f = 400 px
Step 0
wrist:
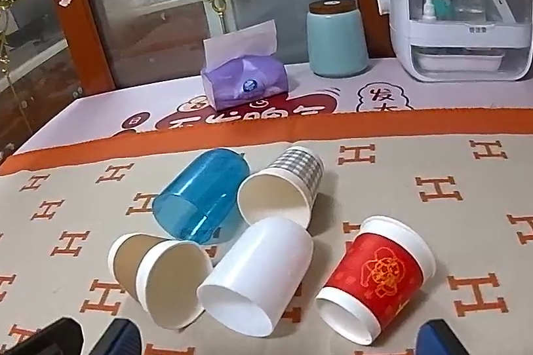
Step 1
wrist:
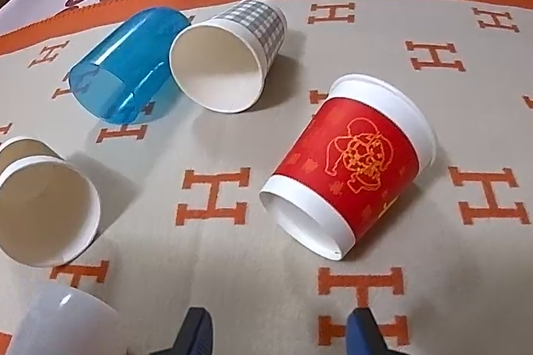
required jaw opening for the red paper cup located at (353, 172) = 5.8 cm
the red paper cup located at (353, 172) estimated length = 9.6 cm
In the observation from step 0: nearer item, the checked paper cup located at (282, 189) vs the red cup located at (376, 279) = the red cup
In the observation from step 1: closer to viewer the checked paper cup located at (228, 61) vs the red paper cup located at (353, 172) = the red paper cup
